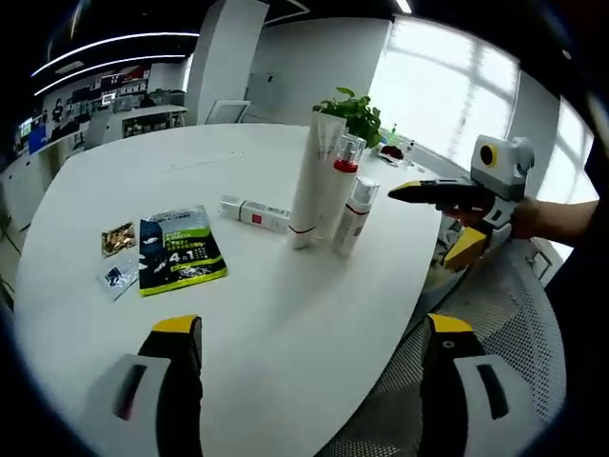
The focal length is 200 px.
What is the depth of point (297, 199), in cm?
25.4
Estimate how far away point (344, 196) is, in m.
0.292
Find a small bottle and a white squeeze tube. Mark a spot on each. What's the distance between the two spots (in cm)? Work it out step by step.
Small bottle: pixel (364, 189), depth ≈ 24.6 cm
White squeeze tube: pixel (326, 129), depth ≈ 20.5 cm
Gap in the image plane ≈ 8.0 cm
Depth gap = 24.6 − 20.5 = 4.1 cm
Distance = √(gap in the image plane² + depth gap²) = √(8.0² + 4.1²) = 9.0 cm
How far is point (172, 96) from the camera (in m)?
2.473
